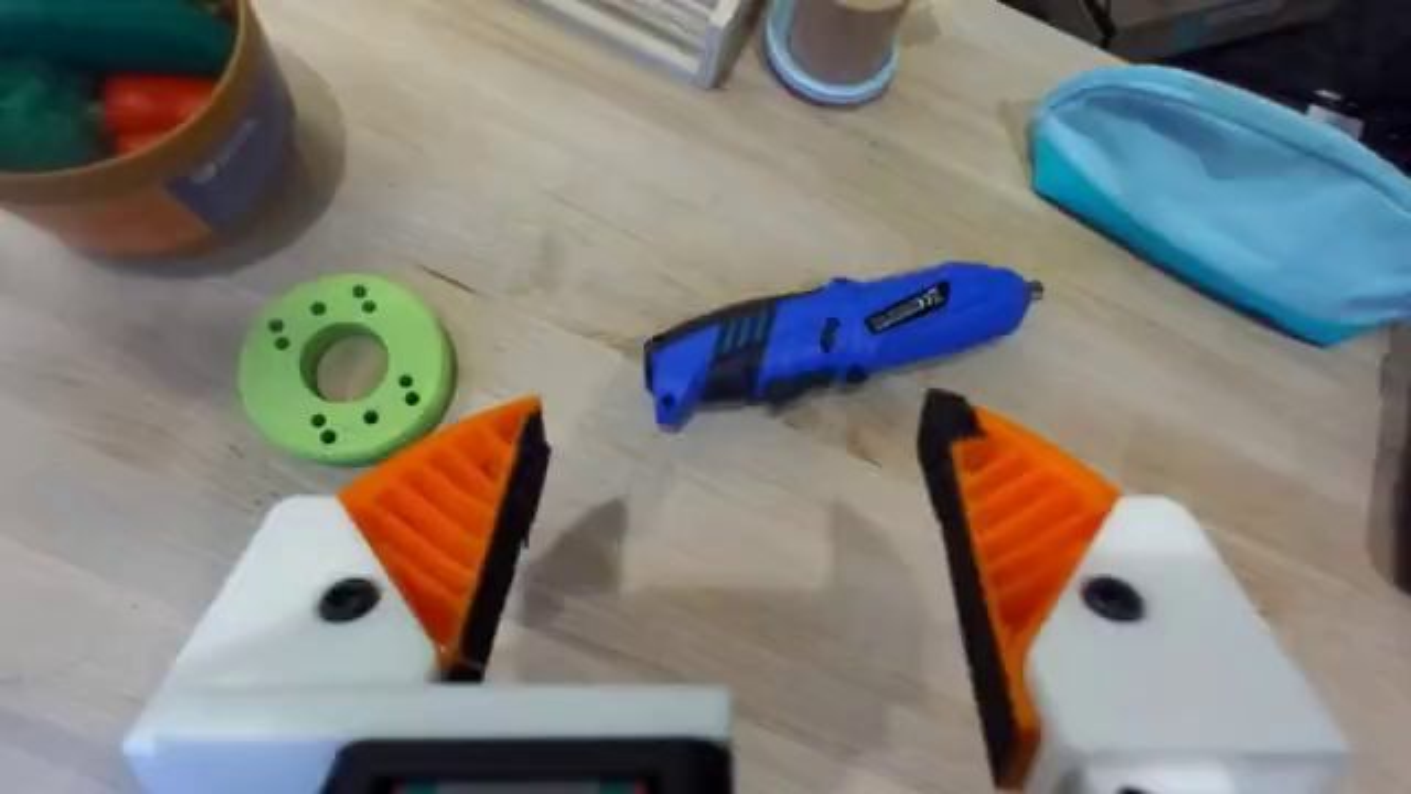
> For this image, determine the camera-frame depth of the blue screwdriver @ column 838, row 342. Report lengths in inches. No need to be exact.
About 15 inches.
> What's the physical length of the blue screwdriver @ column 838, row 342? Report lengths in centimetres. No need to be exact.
Somewhere around 21 centimetres.
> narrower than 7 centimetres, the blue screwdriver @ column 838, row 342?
yes
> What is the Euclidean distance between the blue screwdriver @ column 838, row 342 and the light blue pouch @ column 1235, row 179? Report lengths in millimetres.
Around 237 millimetres.
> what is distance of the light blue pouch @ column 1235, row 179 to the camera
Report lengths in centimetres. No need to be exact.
Roughly 42 centimetres.
